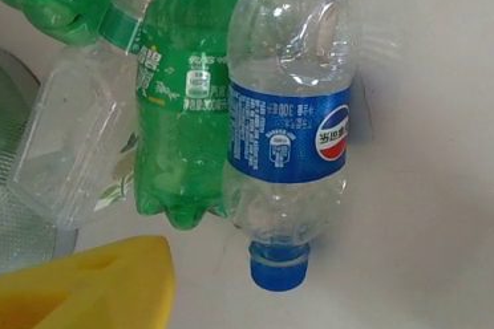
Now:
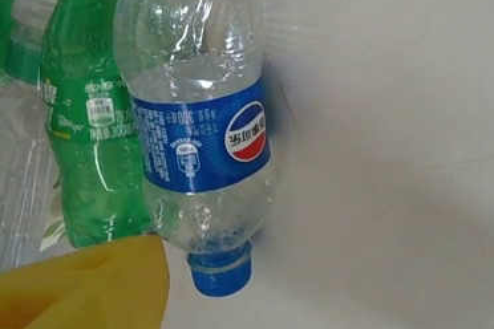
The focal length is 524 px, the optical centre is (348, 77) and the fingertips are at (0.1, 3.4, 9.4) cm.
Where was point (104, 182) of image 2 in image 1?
[185, 153]
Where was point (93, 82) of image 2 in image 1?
[197, 55]
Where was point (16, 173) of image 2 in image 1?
[92, 131]
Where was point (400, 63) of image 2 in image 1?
[488, 86]
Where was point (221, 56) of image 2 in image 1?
[327, 57]
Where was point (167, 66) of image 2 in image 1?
[279, 60]
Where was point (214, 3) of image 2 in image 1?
[329, 8]
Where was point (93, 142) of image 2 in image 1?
[185, 112]
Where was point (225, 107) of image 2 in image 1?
[321, 105]
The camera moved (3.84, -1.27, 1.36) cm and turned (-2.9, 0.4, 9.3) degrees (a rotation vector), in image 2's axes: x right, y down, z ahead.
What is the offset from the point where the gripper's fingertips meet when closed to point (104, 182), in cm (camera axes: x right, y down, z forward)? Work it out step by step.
In image 1: (185, 153)
Lens distortion: small
Corrected for the turn = (185, 153) rotated by (2.9, -0.4, -9.3) degrees = (194, 152)
Shift in x = 194 - 104 = 90 px
Pixels from centre = 194 - 348 = -154 px
Depth = (focal length * move right - pixels from centre * move ahead) / shift = (524 * 3.84 - (-154) * 1.36) / 90 = (2012.16 - (-209.44)) / 90 = 2221.6 / 90 = 24.7 cm
Right of the camera = (x - centre x) * depth / focal length = (104 - 348) * 24.7 / 524 = -11.5 cm
Down from the camera = (y - centre y) * depth / focal length = (182 - 77) * 24.7 / 524 = 4.9 cm
Offset = (right, down, depth) - fingertips = (-11.5, 4.9, 24.7) - (0.1, 3.4, 9.4) = (-11.6, 1.5, 15.3) cm
Is that point where the fingertips would close? no
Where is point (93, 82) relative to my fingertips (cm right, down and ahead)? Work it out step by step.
In image 1: (197, 55)
Lens distortion: small
Corrected for the turn = (197, 55) rotated by (2.9, -0.4, -9.3) degrees = (189, 54)
Shift in x = 189 - 93 = 96 px
Pixels from centre = 189 - 348 = -159 px
Depth = (focal length * move right - pixels from centre * move ahead) / shift = (524 * 3.84 - (-159) * 1.36) / 96 = (2012.16 - (-216.24)) / 96 = 2228.4 / 96 = 23.2 cm
Right of the camera = (x - centre x) * depth / focal length = (93 - 348) * 23.2 / 524 = -11.3 cm
Down from the camera = (y - centre y) * depth / focal length = (82 - 77) * 23.2 / 524 = 0.2 cm
Offset = (right, down, depth) - fingertips = (-11.3, 0.2, 23.2) - (0.1, 3.4, 9.4) = (-11.4, -3.2, 13.8) cm
Is that point where the fingertips would close? no
